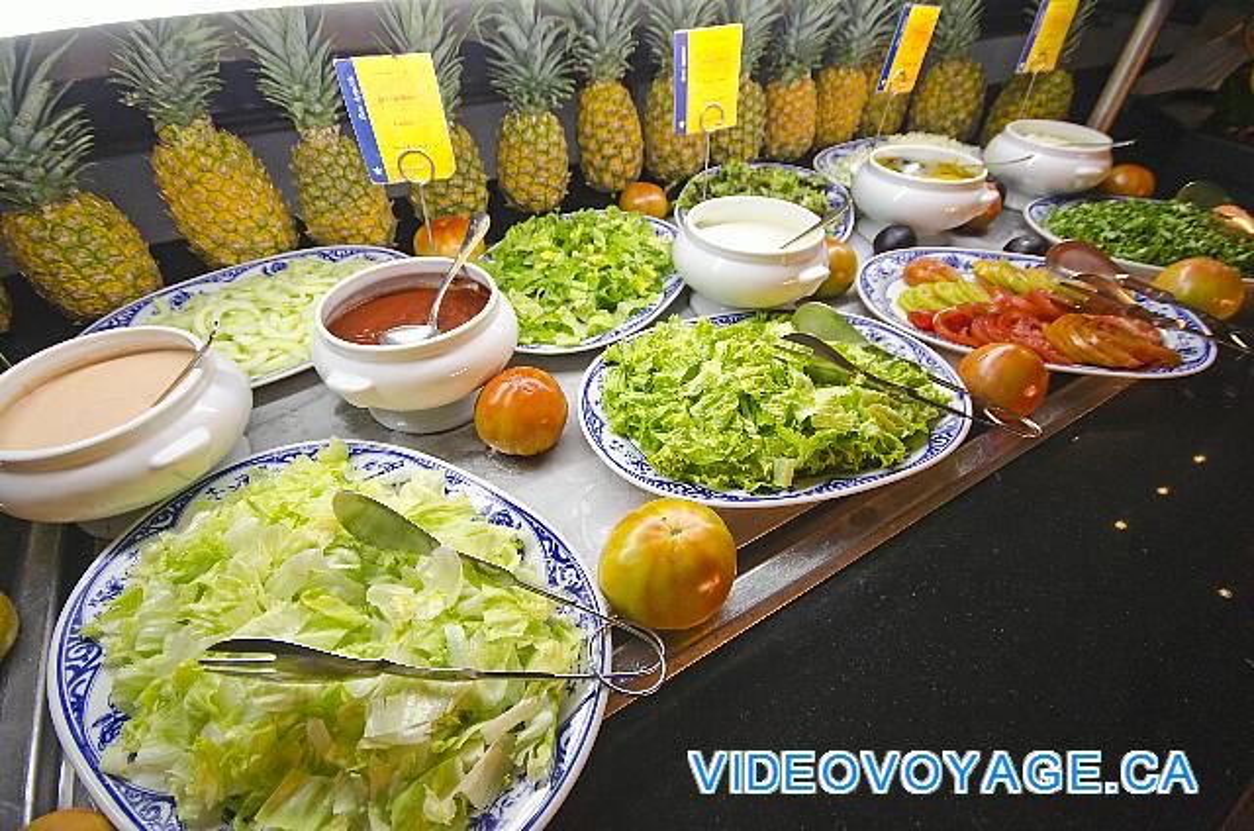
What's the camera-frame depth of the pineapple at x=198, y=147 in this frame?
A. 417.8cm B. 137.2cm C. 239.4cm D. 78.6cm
D
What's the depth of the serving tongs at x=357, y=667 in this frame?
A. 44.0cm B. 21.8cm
A
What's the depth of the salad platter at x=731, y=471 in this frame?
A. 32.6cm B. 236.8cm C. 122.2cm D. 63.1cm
D
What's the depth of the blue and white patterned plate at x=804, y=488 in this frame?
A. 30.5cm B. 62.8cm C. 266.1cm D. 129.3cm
B
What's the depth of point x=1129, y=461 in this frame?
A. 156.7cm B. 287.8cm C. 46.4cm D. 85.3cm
D
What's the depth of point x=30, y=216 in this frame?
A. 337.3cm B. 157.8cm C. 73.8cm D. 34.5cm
C
